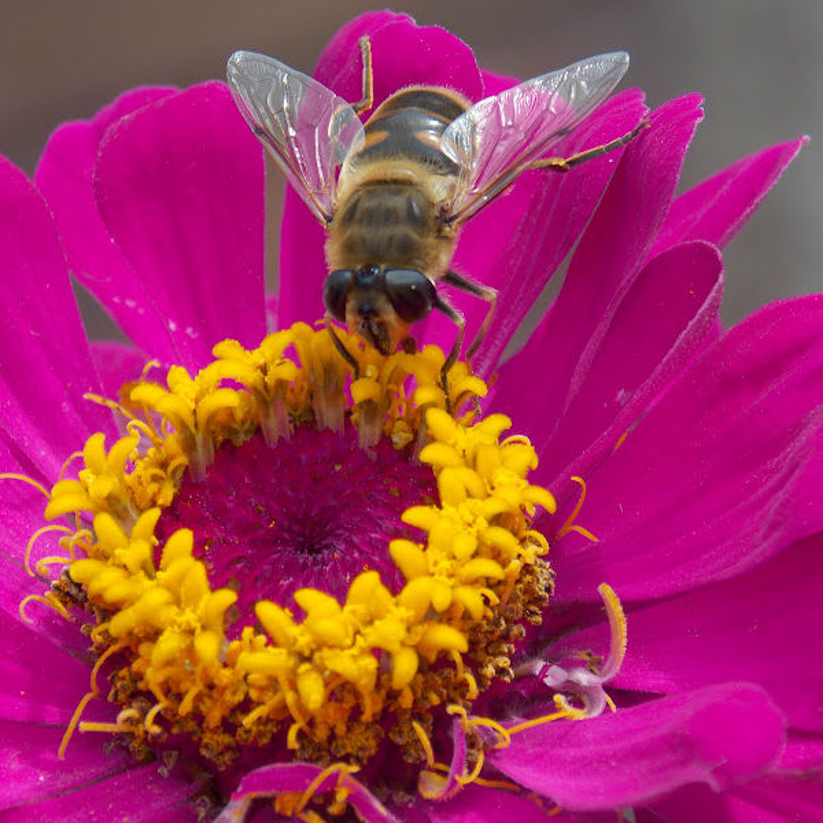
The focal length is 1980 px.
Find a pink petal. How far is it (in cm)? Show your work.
Location: (602, 268)
Edges: (520, 430), (693, 95)
Size in pixels = sqrt((693 - 520)^2 + (430 - 95)^2) = 377 px
Physical size ≈ 1.8 cm
Distance = focal length * physical size / size in pixels = 1980 * 1.8 / 377 = 9.5 cm
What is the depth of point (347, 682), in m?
0.084
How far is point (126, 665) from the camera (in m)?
0.088
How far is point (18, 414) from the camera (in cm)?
9.9
